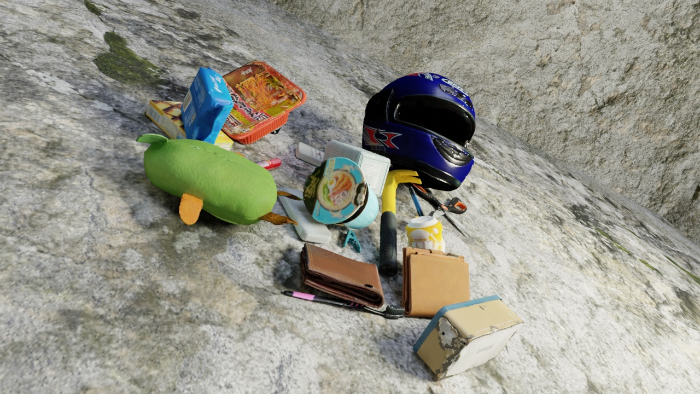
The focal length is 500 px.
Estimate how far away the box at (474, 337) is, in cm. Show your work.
Edge pixels: (429, 368), (501, 299)
Actual span ≈ 14.1 cm
Apparent span = √((501 − 429)² + (368 − 299)²) = 100 px
Depth = focal length × actual span / apparent span = 500 × 14.1 / 100 = 70.5 cm
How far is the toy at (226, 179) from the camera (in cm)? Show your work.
Edge pixels: (138, 138), (296, 223)
Actual span ≈ 26.1 cm
Apparent span = √((296 − 138)² + (223 − 138)²) = 179 px
Depth = focal length × actual span / apparent span = 500 × 26.1 / 179 = 72.9 cm
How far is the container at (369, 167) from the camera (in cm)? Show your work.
Edge pixels: (324, 155), (386, 178)
Actual span ≈ 13.0 cm
Apparent span = √((386 − 324)² + (178 − 155)²) = 66 px
Depth = focal length × actual span / apparent span = 500 × 13.0 / 66 = 98.5 cm
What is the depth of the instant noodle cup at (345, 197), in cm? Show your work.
Edge pixels: (302, 197), (376, 197)
Actual span ≈ 12.6 cm
Apparent span = 376 − 302 = 74 px
Depth = focal length × actual span / apparent span = 500 × 12.6 / 74 = 85.1 cm
